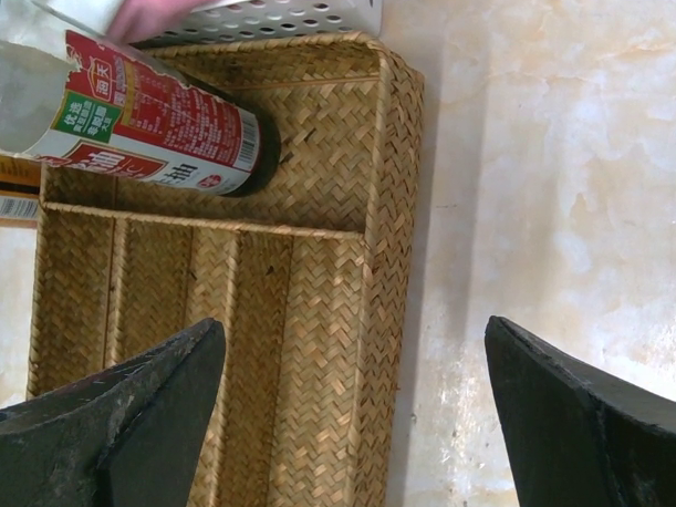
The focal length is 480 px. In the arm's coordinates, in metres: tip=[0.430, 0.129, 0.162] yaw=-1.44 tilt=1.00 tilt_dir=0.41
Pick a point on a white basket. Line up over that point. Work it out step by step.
White basket: pixel (258, 14)
Where the gripper would land: (454, 312)
Error right in the picture ≈ -0.089 m
Error up in the picture ≈ 0.162 m
Picture right, in the arm's axes = (cos(yaw), sin(yaw)) = (cos(-1.44), sin(-1.44)) = (0.130, -0.991)
Picture up, in the arm's axes = (-sin(yaw), cos(yaw)) = (0.991, 0.130)
Move = error right × picture right + error up × picture up = -0.089 × (0.130, -0.991) + 0.162 × (0.991, 0.130) = (0.149, 0.109) m
Goal = tip + move = (0.430, 0.129) + (0.149, 0.109) = (0.579, 0.238) m
Distance to move = √(0.149² + 0.109²) = 0.185 m
Lined up already (within 0.02 m)? 0.185 ≥ 0.02, so no
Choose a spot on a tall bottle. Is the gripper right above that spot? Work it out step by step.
Tall bottle: pixel (37, 92)
Where the gripper would land: (454, 312)
Error right in the picture ≈ -0.120 m
Error up in the picture ≈ 0.085 m
Picture right, in the arm's axes = (cos(yaw), sin(yaw)) = (cos(-1.44), sin(-1.44)) = (0.130, -0.991)
Picture up, in the arm's axes = (-sin(yaw), cos(yaw)) = (0.991, 0.130)
Move = error right × picture right + error up × picture up = -0.120 × (0.130, -0.991) + 0.085 × (0.991, 0.130) = (0.069, 0.130) m
Goal = tip + move = (0.430, 0.129) + (0.069, 0.130) = (0.499, 0.259) m
Distance to move = √(0.069² + 0.130²) = 0.147 m
Lined up (within 0.02 m)? 0.147 ≥ 0.02, so no
